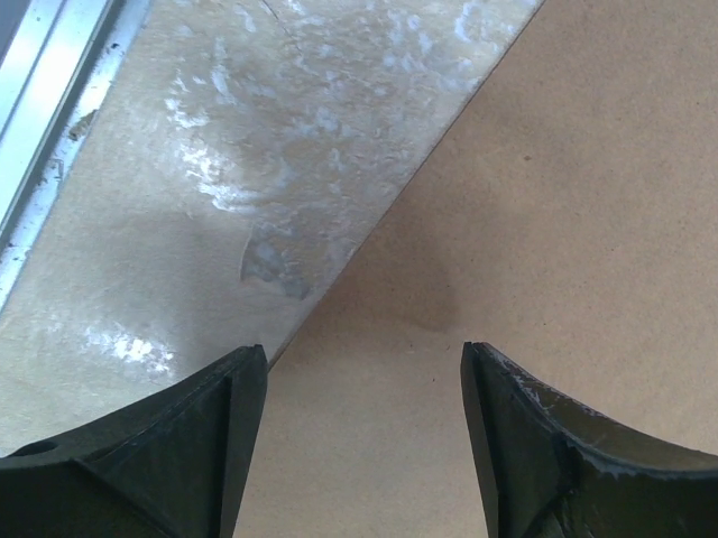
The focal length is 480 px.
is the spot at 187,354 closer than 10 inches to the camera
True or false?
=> true
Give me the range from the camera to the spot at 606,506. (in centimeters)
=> 5.9
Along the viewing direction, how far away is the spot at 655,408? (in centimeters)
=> 18.6
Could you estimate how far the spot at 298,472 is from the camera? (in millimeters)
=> 165
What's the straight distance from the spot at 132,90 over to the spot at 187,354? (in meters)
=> 0.076
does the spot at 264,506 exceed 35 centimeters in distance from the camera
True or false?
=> false
